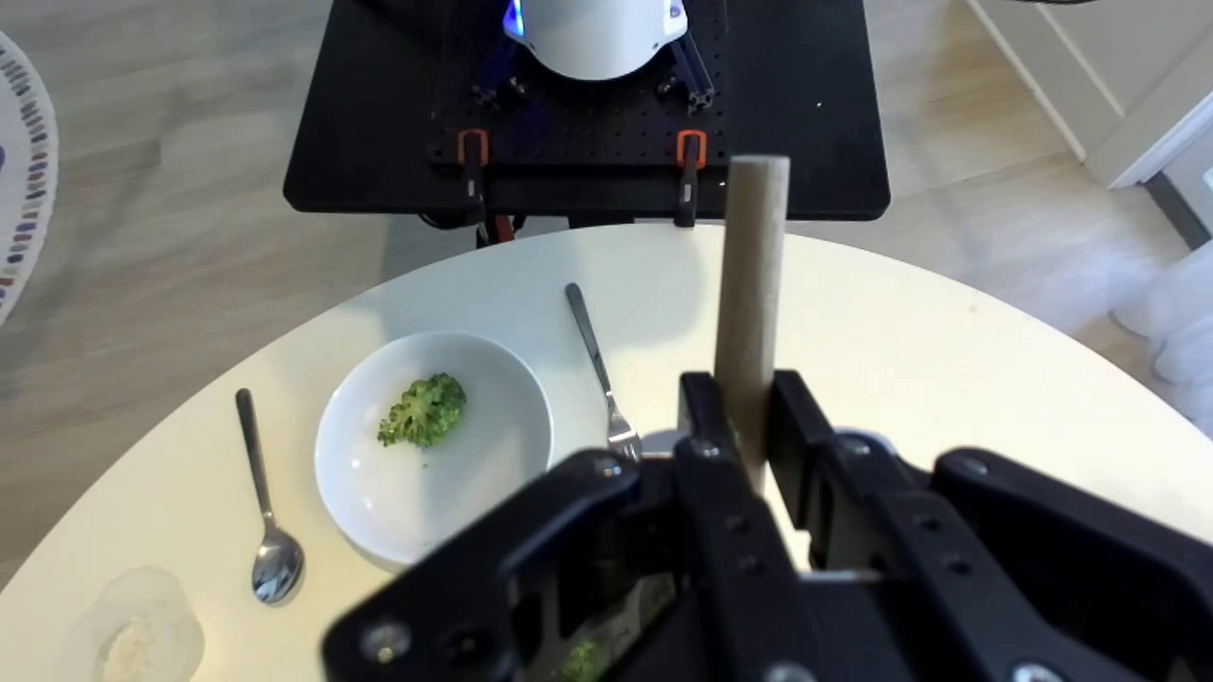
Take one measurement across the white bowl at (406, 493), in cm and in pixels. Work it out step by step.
True size: about 17.8 cm
Edges: (326, 505), (525, 366)
Apparent size = sqrt((525 - 326)^2 + (505 - 366)^2) = 243 px
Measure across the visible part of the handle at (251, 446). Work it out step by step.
True size: about 11.7 cm
Edges: (241, 388), (265, 520)
Apparent size = sqrt((265 - 241)^2 + (520 - 388)^2) = 134 px
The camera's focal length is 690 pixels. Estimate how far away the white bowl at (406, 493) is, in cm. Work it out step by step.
Depth = focal length * true size / apparent size = 690 * 17.8 / 243 = 50.5 cm
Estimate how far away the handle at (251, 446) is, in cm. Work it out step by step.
Depth = focal length * true size / apparent size = 690 * 11.7 / 134 = 60.2 cm
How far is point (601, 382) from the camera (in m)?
0.588
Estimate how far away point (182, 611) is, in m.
0.522
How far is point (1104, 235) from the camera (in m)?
1.542
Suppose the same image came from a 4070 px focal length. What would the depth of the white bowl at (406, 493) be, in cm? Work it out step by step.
Depth = focal length * true size / apparent size = 4070 * 17.8 / 243 = 298.1 cm
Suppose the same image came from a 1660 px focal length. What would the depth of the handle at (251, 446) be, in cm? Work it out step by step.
Depth = focal length * true size / apparent size = 1660 * 11.7 / 134 = 144.9 cm
